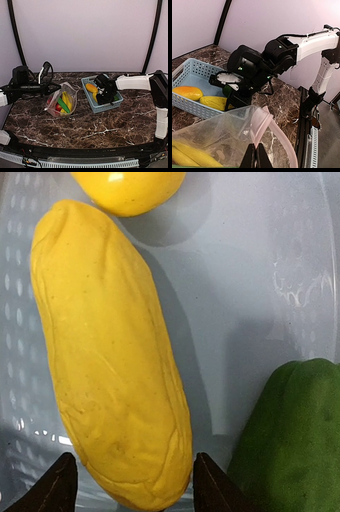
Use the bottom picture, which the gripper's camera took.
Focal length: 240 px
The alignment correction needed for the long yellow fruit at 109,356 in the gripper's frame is 0.01 m to the left and 0.06 m up.
